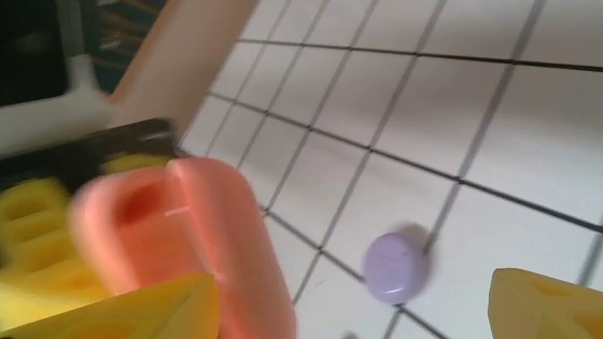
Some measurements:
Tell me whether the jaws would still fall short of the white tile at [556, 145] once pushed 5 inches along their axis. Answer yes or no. Yes
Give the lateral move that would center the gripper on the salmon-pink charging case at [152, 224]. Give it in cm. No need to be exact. Left by 5 centimeters
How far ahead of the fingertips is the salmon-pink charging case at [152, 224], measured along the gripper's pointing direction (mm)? Approximately 16 millimeters
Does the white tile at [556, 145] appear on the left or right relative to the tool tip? Right
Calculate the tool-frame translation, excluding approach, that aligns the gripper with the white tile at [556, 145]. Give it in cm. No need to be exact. Right by 13 centimeters, down by 6 centimeters
